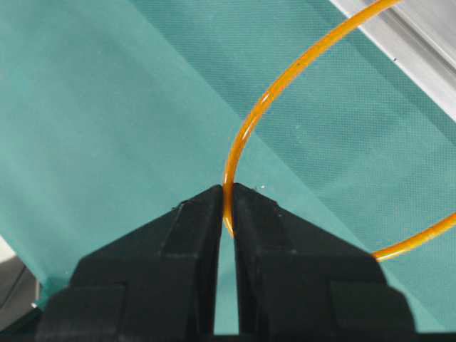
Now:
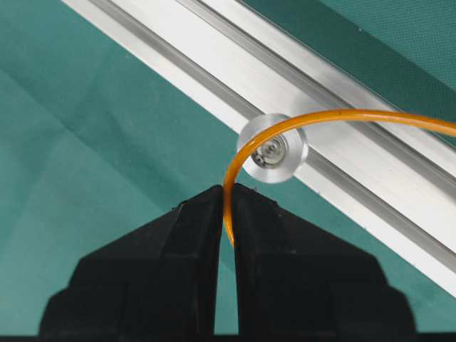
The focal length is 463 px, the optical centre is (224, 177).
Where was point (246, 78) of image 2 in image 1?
out of view
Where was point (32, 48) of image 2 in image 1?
out of view
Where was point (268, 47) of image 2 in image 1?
out of view
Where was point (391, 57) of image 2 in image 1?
out of view
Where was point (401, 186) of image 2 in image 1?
out of view
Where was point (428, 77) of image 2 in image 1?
out of view
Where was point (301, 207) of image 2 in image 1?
[287, 12]
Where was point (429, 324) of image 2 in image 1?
[398, 144]
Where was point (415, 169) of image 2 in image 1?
out of view
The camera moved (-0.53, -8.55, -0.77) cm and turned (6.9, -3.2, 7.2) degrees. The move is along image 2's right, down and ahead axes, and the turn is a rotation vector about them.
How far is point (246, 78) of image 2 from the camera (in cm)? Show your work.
Match in image 1: out of view, so can't triangulate
Depth ≈ 24.7 cm
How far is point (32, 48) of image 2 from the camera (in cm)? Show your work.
Match in image 1: out of view, so can't triangulate
Depth ≈ 32.7 cm
